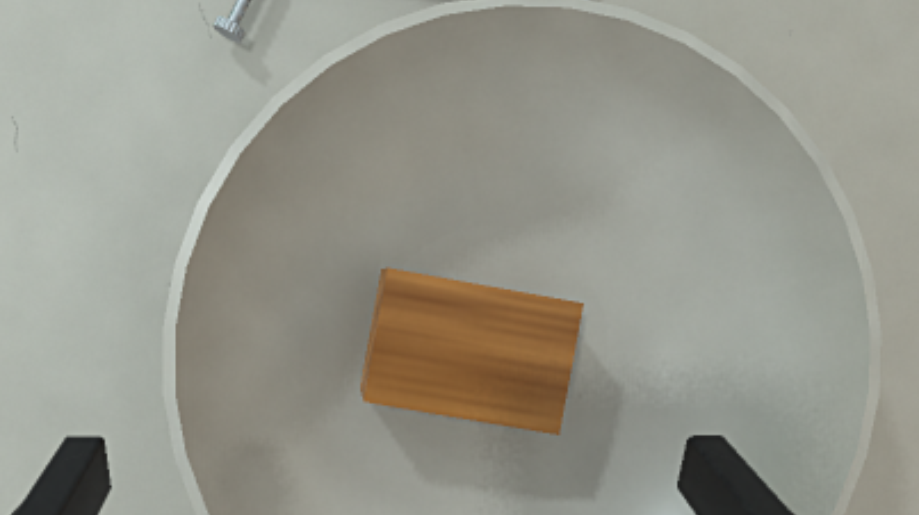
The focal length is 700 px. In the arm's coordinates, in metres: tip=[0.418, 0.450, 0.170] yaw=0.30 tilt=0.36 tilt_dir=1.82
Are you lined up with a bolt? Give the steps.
Bolt: pixel (242, 5)
Where the gripper would land: (373, 396)
Gap right in the picture ≈ -0.039 m
Gap up in the picture ≈ 0.117 m
Picture right, in the arm's axes = (cos(yaw), sin(yaw)) = (cos(0.30), sin(0.30)) = (0.955, 0.296)
Picture up, in the arm's axes = (-sin(yaw), cos(yaw)) = (-0.296, 0.955)
Move = gap right × picture right + gap up × picture up = -0.039 × (0.955, 0.296) + 0.117 × (-0.296, 0.955) = (-0.072, 0.100) m
New position = tip + move = (0.418, 0.450) + (-0.072, 0.100) = (0.346, 0.550) m
Length of the move = √((-0.072)² + 0.100²) = 0.123 m
Lined up (within 0.02 m)? 0.123 ≥ 0.02, so no
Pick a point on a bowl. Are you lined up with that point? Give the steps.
Bowl: pixel (669, 349)
Where the gripper would land: (373, 396)
Gap right in the picture ≈ 0.097 m
Gap up in the picture ≈ 0.012 m
Picture right, in the arm's axes = (cos(yaw), sin(yaw)) = (cos(0.30), sin(0.30)) = (0.955, 0.296)
Picture up, in the arm's axes = (-sin(yaw), cos(yaw)) = (-0.296, 0.955)
Move = gap right × picture right + gap up × picture up = 0.097 × (0.955, 0.296) + 0.012 × (-0.296, 0.955) = (0.089, 0.040) m
New position = tip + move = (0.418, 0.450) + (0.089, 0.040) = (0.507, 0.490) m
Length of the move = √(0.089² + 0.040²) = 0.098 m
Lined up (within 0.02 m)? 0.098 ≥ 0.02, so no
